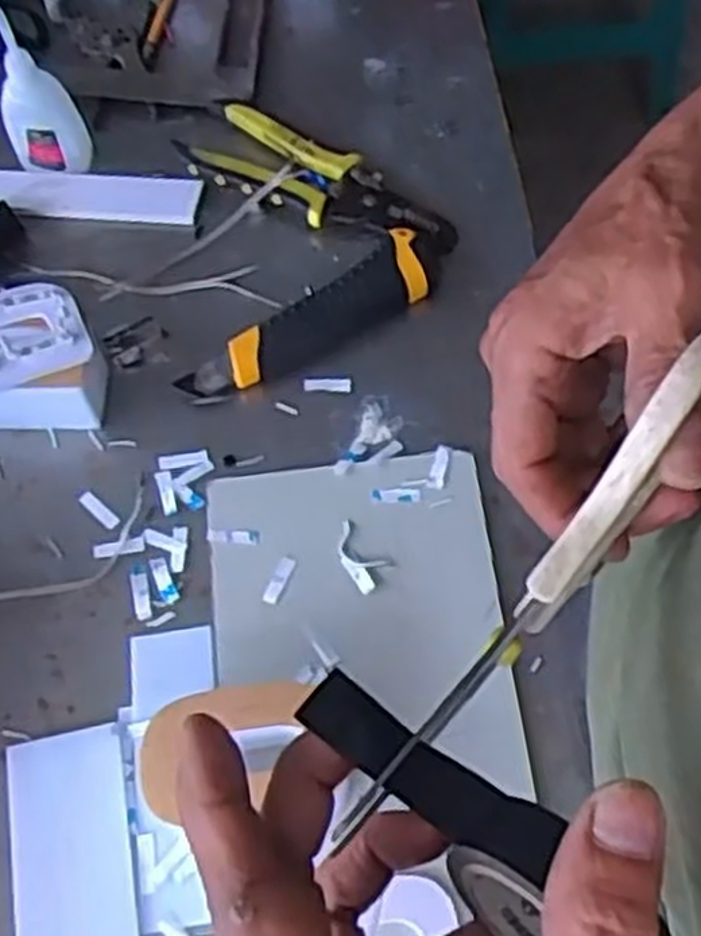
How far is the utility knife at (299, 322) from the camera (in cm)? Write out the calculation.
Edges: (198, 398), (433, 239)
Physical span across the line of sight ~ 15.9 cm
Apparent span = sqrt((433 - 198)**2 + (398 - 239)**2) = 284 px
Focal length ~ 1030 px
Distance from the camera = focal length * physical span / apparent span = 1030 * 15.9 / 284 = 57.7 cm
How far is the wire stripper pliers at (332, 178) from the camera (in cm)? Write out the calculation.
Edges: (200, 147), (443, 254)
Physical span across the line of sight ~ 15.9 cm
Apparent span = sqrt((443 - 200)**2 + (254 - 147)**2) = 266 px
Distance from the camera = focal length * physical span / apparent span = 1030 * 15.9 / 266 = 61.6 cm
